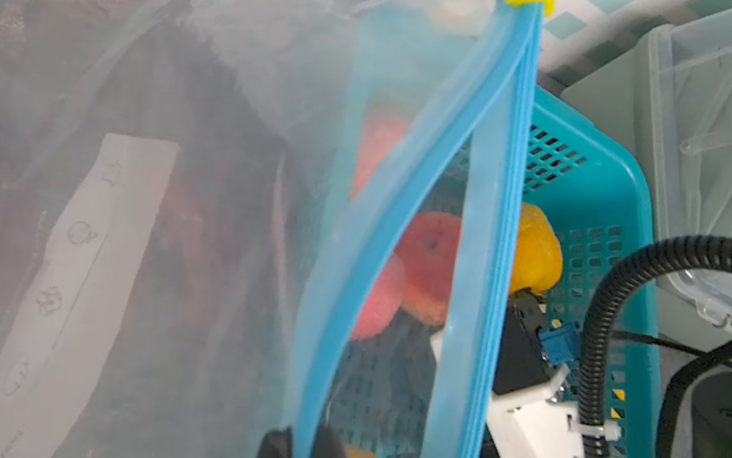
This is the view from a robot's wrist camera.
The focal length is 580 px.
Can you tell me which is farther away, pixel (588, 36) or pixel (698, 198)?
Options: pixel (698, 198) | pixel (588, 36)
pixel (588, 36)
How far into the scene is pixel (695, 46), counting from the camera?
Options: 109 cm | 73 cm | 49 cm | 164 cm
49 cm
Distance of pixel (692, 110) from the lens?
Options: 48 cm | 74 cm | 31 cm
48 cm
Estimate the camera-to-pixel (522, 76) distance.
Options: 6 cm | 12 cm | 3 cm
12 cm
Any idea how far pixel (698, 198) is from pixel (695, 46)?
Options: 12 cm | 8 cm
12 cm
